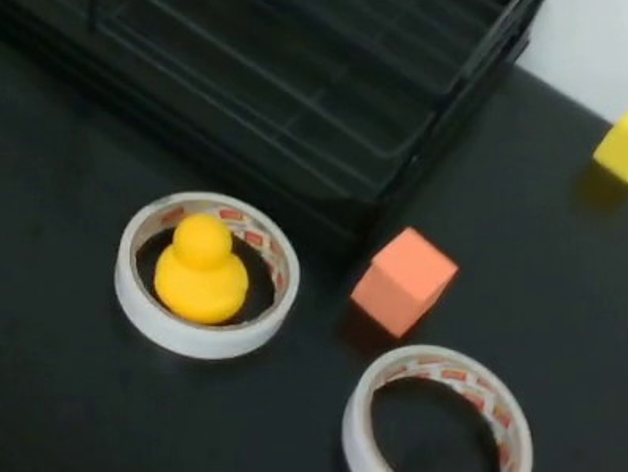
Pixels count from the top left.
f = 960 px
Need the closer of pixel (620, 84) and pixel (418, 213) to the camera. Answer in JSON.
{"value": "pixel (418, 213)"}
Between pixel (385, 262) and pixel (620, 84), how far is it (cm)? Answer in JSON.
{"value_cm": 33.3}
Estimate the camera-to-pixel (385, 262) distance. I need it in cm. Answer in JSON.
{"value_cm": 53.4}
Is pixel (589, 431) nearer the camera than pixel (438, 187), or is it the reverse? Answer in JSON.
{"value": "pixel (589, 431)"}
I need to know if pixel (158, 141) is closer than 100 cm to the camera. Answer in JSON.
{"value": true}
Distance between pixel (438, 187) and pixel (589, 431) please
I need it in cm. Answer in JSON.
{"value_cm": 18.3}
